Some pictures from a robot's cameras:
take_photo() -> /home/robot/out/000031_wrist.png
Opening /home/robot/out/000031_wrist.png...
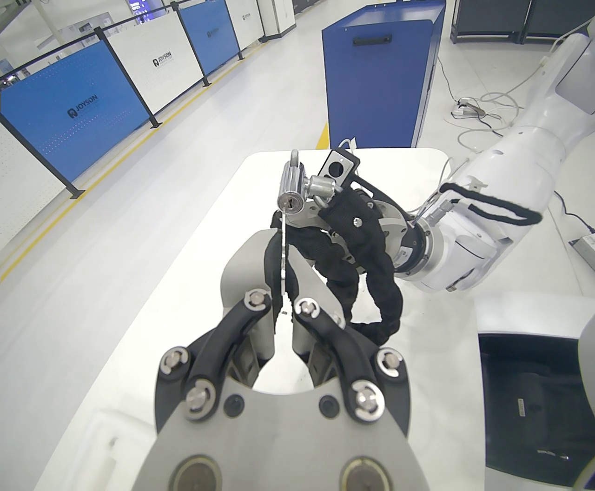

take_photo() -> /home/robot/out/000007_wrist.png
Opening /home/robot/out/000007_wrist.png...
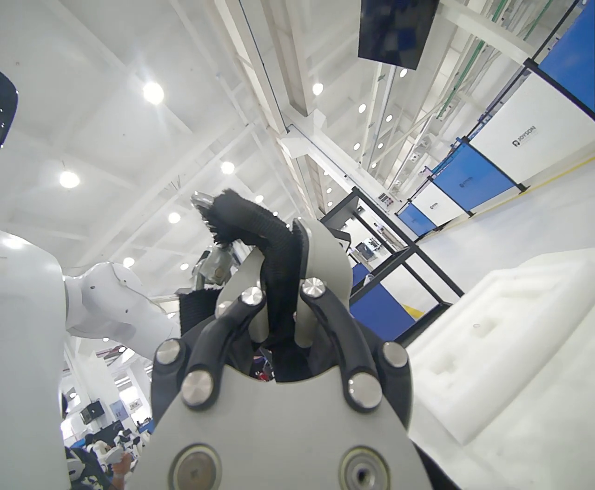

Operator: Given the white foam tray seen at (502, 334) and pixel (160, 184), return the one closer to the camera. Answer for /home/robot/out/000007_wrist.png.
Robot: The white foam tray seen at (502, 334)
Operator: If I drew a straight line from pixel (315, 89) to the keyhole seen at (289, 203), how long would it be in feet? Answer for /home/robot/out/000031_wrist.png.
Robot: 10.2 ft
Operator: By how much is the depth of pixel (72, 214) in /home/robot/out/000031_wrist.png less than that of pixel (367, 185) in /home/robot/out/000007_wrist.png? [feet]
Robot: 8.4 ft
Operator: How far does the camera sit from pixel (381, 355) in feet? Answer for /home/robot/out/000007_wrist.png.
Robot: 0.2 ft
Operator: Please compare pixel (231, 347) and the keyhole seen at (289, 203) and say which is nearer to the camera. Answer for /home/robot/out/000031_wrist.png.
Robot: Pixel (231, 347)
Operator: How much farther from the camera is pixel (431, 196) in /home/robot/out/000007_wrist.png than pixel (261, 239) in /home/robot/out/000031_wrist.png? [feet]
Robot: 13.8 ft
